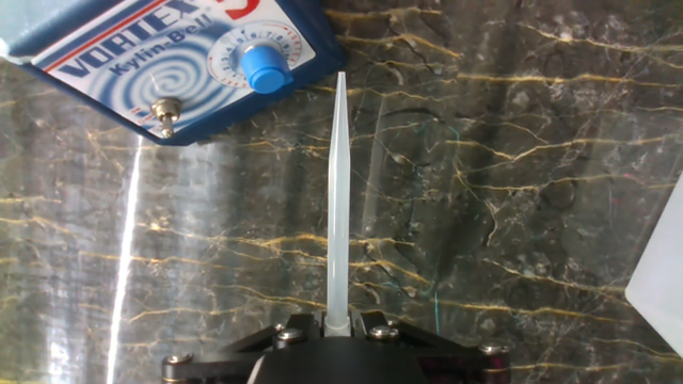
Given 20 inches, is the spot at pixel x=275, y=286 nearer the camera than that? Yep
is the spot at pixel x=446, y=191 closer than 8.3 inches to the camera Nope
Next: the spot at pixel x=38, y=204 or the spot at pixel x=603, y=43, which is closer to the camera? Measured from the camera, the closer of the spot at pixel x=38, y=204 and the spot at pixel x=603, y=43 is the spot at pixel x=603, y=43.
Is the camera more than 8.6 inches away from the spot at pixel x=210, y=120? Yep
